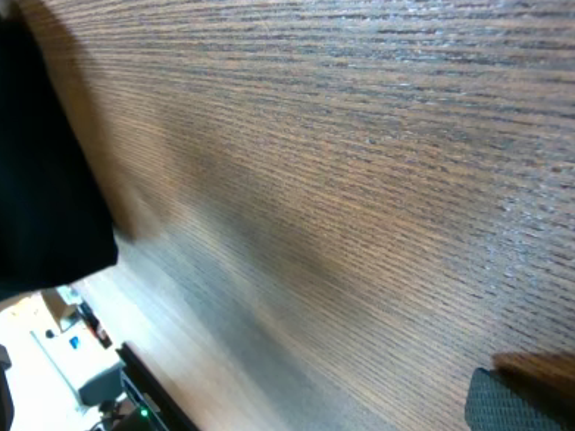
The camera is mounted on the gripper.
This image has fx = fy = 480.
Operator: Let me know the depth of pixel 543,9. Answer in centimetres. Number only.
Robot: 5.7
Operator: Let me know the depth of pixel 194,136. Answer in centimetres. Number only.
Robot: 14.4
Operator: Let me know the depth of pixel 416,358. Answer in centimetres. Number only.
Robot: 11.6
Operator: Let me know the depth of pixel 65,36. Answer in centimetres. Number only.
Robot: 18.6
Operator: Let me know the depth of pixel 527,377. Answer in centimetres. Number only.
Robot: 9.1
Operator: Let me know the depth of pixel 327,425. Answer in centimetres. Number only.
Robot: 19.3
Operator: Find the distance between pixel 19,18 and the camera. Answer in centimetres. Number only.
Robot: 22.3
